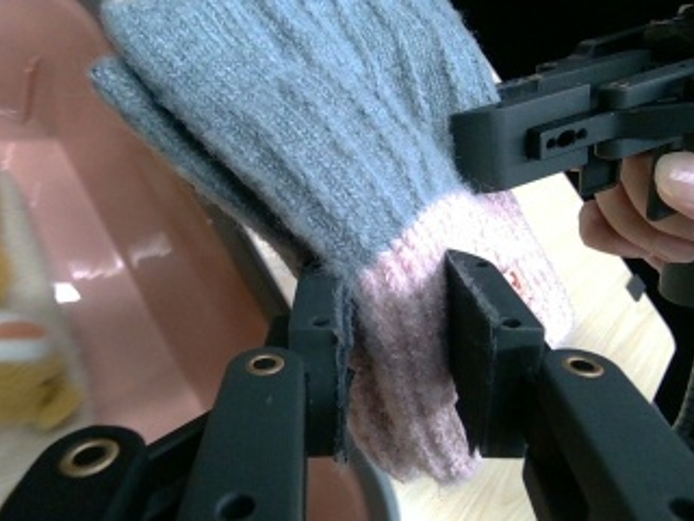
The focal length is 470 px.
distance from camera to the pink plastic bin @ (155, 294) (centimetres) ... 22.1
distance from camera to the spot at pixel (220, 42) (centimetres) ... 9.1
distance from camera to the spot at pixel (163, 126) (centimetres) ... 8.5
